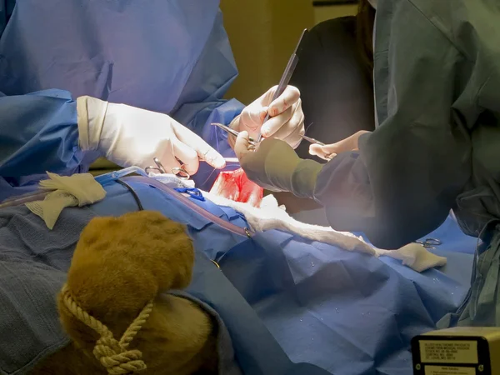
Guess how far the white latex glove at 140,137 is from the lens.
approx. 121 cm
How much distance separates the camera from the spot at pixel 297,14?
approx. 152 cm
Can you tell me which is farther away, the spot at pixel 352,54 or the spot at pixel 295,305?
the spot at pixel 352,54
Estimate depth: the spot at pixel 146,220.
approx. 84 cm
Between the white latex glove at 140,137 and the spot at pixel 295,305, how far is it?
approx. 38 cm
Measure the spot at pixel 297,14 to the spot at pixel 352,54, straight line.
approx. 13 cm
